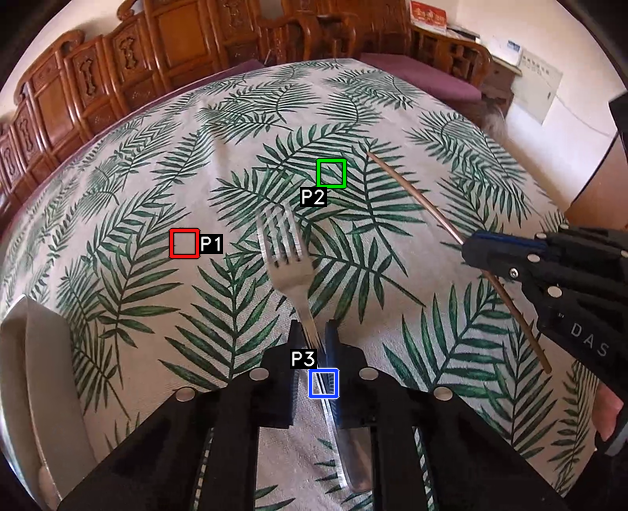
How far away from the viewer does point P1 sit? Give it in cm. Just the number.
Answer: 16.1
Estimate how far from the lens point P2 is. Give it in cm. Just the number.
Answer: 18.9
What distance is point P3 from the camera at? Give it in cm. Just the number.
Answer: 11.5
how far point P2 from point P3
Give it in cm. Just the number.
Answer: 15.7
